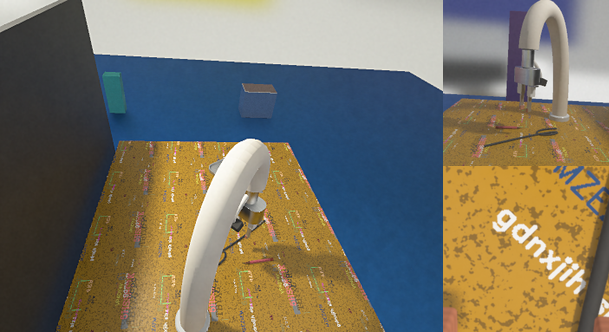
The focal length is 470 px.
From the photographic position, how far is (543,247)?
7.20 inches

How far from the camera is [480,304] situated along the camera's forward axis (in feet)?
0.63

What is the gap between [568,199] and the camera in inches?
6.94

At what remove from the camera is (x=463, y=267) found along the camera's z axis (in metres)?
0.19

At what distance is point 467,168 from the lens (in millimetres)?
176

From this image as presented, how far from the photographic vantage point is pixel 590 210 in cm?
17.7

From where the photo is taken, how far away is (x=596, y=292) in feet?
0.59

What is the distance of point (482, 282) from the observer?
190mm

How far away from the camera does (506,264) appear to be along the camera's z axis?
0.611 feet
